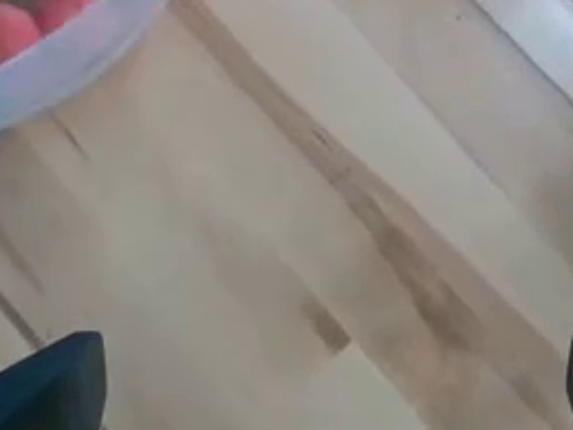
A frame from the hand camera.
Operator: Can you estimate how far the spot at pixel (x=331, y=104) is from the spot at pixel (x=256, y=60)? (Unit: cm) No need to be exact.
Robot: 3 cm
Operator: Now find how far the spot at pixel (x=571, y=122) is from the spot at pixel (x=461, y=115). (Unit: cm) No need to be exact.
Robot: 5 cm
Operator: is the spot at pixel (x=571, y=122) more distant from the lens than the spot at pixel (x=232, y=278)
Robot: yes
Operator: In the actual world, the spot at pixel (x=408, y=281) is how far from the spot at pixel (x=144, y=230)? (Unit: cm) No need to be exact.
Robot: 10 cm
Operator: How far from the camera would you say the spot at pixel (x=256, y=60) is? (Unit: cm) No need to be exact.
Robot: 29 cm
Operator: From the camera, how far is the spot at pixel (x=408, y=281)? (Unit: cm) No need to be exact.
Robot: 27 cm
